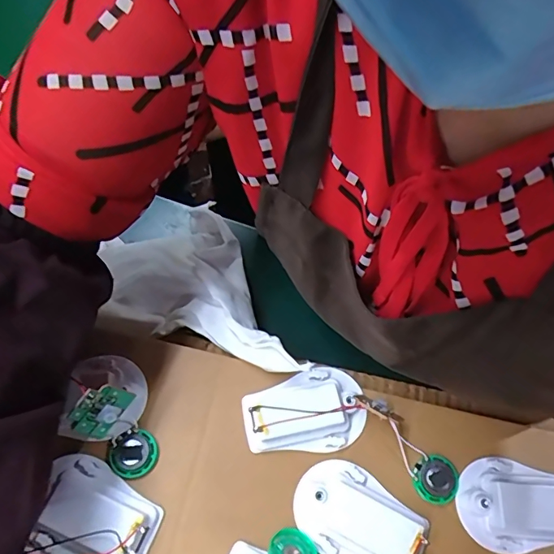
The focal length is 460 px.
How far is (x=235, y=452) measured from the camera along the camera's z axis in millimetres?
296

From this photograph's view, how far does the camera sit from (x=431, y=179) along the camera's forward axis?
0.658 feet

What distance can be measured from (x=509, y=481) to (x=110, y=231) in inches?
11.25

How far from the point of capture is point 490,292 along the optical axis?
0.226 m

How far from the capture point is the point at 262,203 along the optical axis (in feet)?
0.883

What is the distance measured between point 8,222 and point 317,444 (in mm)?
218

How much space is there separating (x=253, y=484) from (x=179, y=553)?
0.056 m

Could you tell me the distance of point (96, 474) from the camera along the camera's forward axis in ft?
0.926

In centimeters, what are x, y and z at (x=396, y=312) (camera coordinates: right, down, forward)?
(6.7, 2.0, 26.0)

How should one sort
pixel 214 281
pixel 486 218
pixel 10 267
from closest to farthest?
pixel 486 218, pixel 10 267, pixel 214 281

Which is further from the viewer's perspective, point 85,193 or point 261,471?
point 261,471

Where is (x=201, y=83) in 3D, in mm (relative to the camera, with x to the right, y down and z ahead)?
(-37, -95, 226)

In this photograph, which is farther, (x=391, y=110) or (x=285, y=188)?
(x=285, y=188)

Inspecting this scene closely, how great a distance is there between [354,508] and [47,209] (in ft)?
0.791

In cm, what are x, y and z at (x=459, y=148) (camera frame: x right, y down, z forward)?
(8.0, -5.6, 20.2)

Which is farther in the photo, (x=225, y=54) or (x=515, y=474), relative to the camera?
(x=515, y=474)

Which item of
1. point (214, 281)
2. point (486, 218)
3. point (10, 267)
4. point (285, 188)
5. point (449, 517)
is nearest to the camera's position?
point (486, 218)

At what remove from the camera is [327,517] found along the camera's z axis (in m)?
0.278

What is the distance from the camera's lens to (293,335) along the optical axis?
14.18 inches

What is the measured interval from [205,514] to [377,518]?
0.339 feet

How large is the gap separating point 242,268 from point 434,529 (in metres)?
0.225

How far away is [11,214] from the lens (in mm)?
221

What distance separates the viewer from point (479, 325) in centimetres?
23.9
